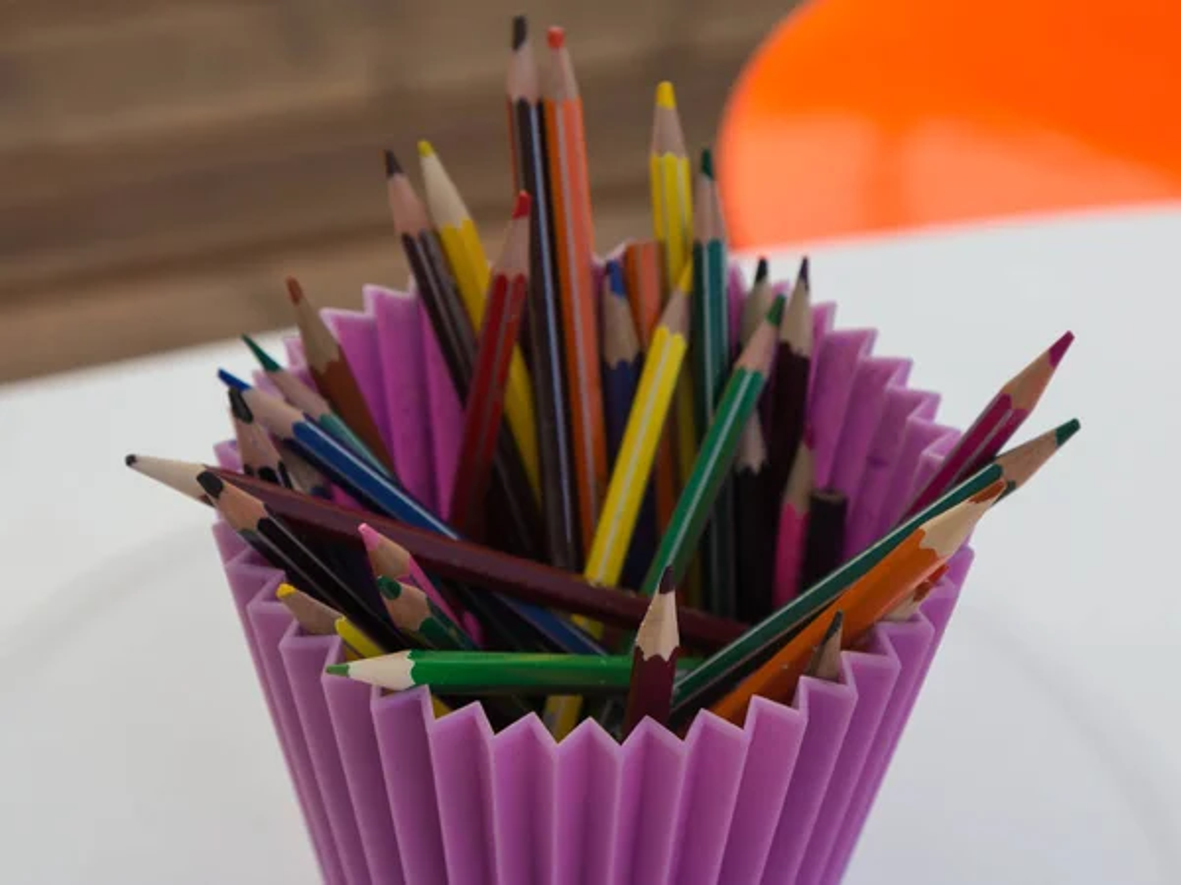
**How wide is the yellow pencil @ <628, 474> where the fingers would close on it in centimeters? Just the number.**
0.6

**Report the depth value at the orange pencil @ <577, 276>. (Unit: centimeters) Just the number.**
37.8

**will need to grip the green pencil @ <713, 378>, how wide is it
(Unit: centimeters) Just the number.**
0.6

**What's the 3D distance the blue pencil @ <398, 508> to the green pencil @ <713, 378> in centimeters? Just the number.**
7.1

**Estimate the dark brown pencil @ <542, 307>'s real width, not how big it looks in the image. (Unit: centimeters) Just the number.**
0.6

